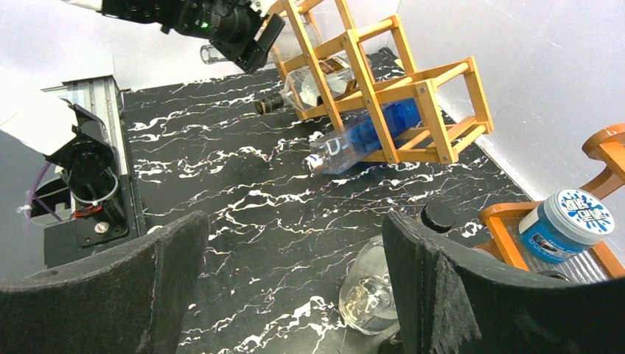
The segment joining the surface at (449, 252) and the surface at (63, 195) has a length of 0.623 m.
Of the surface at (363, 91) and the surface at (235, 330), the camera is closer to the surface at (235, 330).
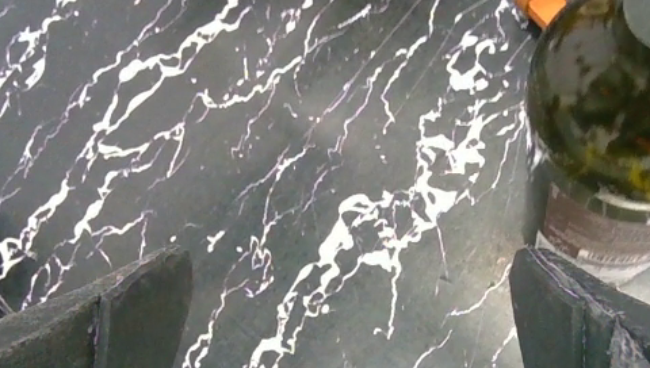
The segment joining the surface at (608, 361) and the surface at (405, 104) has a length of 0.311 m.
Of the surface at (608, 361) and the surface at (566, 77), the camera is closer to the surface at (608, 361).
